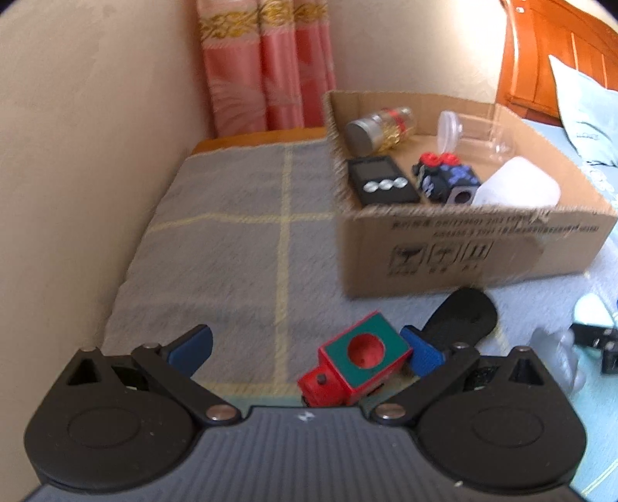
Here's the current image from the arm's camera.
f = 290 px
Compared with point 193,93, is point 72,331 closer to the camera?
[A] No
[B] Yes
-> B
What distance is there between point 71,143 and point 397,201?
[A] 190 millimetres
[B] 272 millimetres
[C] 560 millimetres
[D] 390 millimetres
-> B
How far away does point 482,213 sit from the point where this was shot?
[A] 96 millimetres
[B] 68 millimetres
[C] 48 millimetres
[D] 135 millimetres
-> D
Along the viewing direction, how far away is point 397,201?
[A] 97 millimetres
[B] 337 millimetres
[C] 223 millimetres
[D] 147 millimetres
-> C
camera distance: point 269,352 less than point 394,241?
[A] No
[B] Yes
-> A
